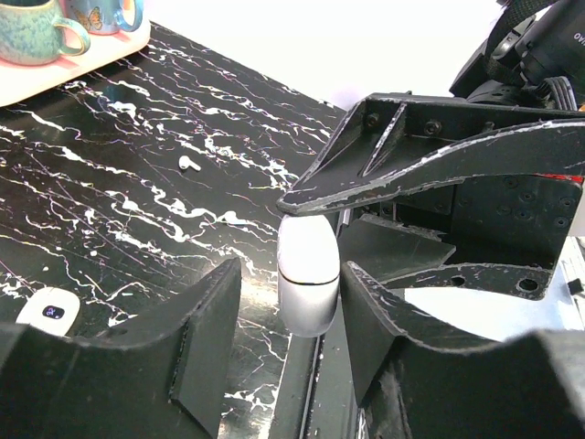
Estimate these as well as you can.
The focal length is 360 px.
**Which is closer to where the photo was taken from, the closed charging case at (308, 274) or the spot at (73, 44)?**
the closed charging case at (308, 274)

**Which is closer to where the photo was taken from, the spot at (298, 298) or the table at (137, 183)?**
the spot at (298, 298)

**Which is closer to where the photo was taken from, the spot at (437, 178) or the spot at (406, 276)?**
the spot at (437, 178)

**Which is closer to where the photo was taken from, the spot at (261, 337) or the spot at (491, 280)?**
the spot at (491, 280)

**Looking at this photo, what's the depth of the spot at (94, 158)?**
19.1 inches

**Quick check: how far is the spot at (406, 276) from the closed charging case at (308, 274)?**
2.8 inches

